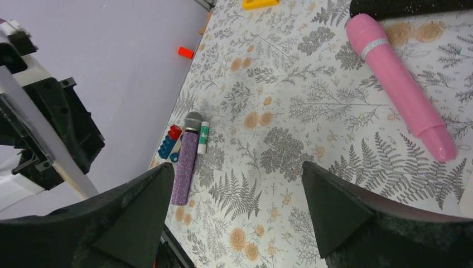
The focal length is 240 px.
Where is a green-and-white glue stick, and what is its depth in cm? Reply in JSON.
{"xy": [204, 128], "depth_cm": 61.1}
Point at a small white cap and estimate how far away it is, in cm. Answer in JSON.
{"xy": [202, 146], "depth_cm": 59.7}
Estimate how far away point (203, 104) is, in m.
0.676
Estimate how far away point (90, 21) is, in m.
0.679
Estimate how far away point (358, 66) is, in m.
0.380
